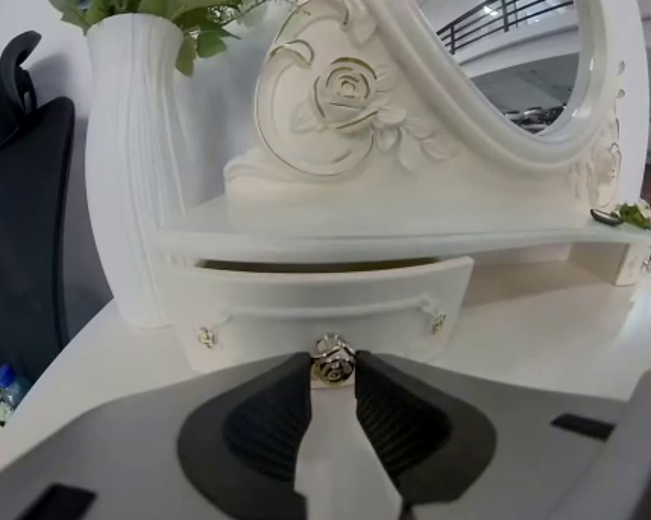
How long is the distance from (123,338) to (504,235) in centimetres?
29.0

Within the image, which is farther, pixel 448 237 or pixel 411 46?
pixel 411 46

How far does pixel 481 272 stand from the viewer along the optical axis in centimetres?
26.1

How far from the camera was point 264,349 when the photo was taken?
0.388 feet

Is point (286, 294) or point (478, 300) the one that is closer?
point (286, 294)

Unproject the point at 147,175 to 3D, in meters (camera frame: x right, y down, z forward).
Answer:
(-0.121, -0.056, 0.127)

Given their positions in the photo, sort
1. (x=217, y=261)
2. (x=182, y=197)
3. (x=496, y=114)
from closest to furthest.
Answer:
(x=217, y=261)
(x=182, y=197)
(x=496, y=114)

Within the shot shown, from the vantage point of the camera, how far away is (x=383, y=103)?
190 millimetres

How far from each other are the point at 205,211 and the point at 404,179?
0.634 ft

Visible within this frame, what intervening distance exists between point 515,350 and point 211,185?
335 millimetres

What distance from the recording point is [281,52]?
0.521 ft

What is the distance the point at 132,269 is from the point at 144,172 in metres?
0.07

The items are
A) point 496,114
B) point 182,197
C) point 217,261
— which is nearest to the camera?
point 217,261

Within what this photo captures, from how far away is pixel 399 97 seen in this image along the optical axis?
7.44 inches

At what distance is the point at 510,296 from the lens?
219 millimetres

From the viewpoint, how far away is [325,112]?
183 mm

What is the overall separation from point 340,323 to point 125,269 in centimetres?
16.3

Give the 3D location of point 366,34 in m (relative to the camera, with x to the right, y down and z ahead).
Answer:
(0.038, -0.212, 0.156)

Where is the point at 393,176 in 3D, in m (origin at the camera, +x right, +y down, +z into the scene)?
(0.072, -0.087, 0.224)

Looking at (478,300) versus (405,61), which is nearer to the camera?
(405,61)

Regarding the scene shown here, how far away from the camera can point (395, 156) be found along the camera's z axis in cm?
21.6

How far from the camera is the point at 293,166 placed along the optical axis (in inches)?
8.18

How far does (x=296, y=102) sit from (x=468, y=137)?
0.605ft
